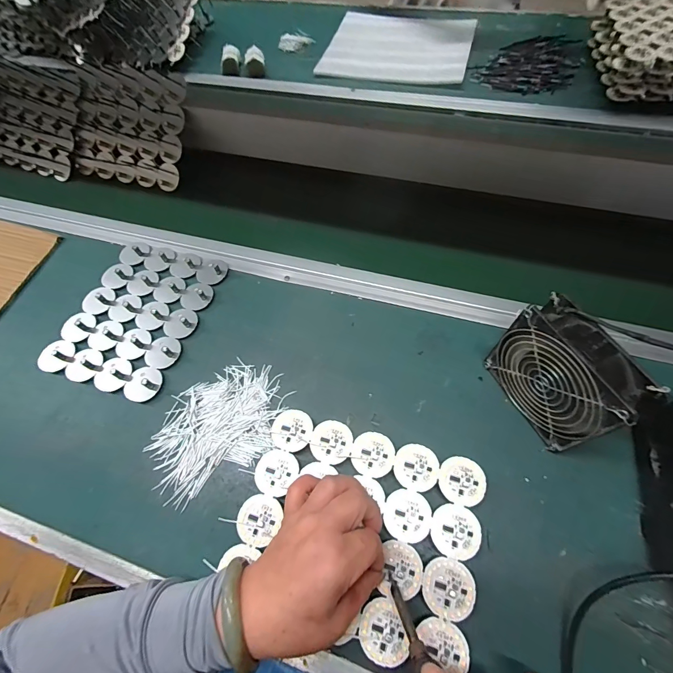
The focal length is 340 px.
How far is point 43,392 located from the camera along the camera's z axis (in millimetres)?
437

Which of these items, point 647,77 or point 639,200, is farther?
point 647,77

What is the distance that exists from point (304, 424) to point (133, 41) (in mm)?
991

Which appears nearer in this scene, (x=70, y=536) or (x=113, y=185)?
(x=70, y=536)

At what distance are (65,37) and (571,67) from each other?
1152 millimetres

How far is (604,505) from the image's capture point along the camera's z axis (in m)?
0.33

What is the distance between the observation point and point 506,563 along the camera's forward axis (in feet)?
1.05

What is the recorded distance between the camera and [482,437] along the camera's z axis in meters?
0.37

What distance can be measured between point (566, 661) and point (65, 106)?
1.02 meters

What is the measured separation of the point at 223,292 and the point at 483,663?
19.02 inches

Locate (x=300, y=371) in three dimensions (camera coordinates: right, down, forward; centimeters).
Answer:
(-4.5, 4.3, 42.6)

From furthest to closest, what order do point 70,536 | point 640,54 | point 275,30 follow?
point 275,30, point 640,54, point 70,536

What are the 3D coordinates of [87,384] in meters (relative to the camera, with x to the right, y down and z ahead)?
(-0.312, 0.061, 0.431)

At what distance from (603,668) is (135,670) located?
14.40 inches

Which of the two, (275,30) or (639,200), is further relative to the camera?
(275,30)

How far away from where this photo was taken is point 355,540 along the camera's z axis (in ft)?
0.89

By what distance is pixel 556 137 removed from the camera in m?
0.64

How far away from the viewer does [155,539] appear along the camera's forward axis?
35.0 centimetres

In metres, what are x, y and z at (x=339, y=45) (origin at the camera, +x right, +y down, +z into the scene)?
(0.006, -0.676, 0.799)

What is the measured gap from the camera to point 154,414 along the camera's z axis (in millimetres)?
407

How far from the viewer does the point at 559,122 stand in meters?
0.64

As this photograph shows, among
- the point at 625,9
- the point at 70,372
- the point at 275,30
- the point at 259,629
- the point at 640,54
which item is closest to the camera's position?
the point at 259,629

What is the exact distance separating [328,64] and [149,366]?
74.2cm
